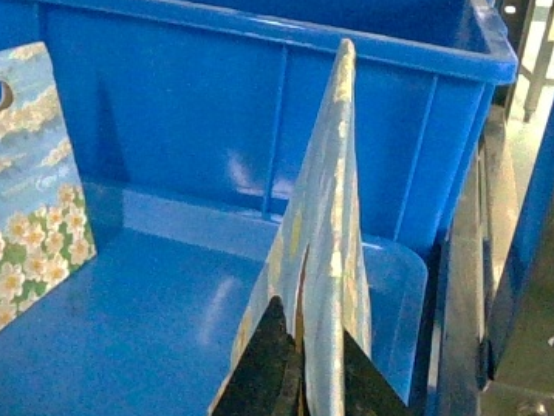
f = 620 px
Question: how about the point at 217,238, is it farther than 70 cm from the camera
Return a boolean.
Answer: false

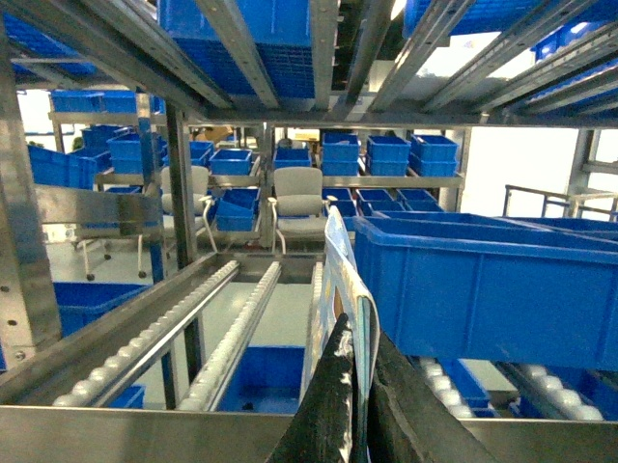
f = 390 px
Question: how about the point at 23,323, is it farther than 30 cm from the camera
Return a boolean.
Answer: true

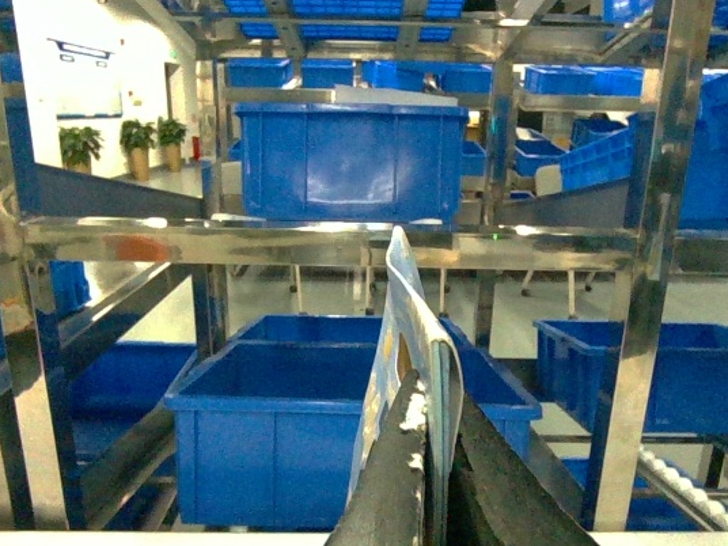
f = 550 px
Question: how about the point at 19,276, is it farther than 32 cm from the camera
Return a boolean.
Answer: true

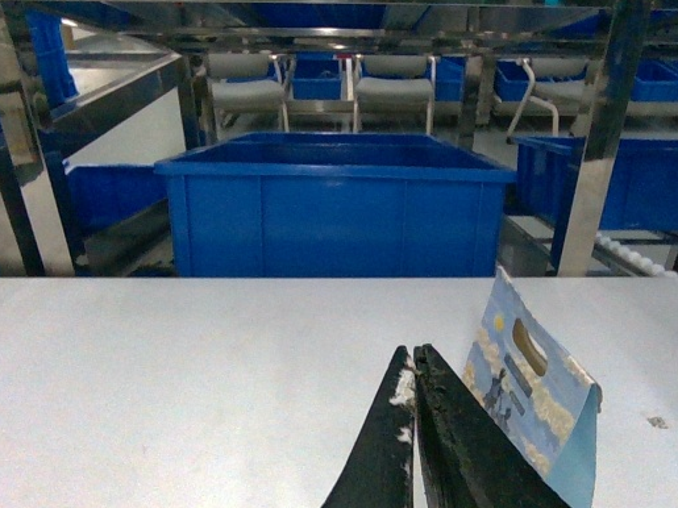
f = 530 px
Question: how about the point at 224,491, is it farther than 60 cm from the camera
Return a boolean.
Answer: false

